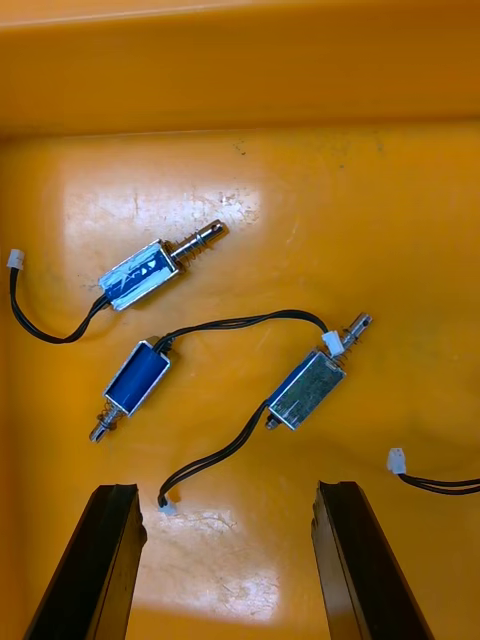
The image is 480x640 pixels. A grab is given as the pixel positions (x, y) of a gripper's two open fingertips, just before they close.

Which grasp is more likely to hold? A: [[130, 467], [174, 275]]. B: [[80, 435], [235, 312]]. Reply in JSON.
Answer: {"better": "B", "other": "blocked"}

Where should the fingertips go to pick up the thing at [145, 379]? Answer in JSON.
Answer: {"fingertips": [[113, 336], [180, 404]]}

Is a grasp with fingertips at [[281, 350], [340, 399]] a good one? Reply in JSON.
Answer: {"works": true}

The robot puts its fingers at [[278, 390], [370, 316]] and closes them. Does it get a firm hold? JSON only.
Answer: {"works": false, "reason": "finger_hits_object"}

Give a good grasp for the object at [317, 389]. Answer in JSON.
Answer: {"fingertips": [[278, 339], [353, 399]]}

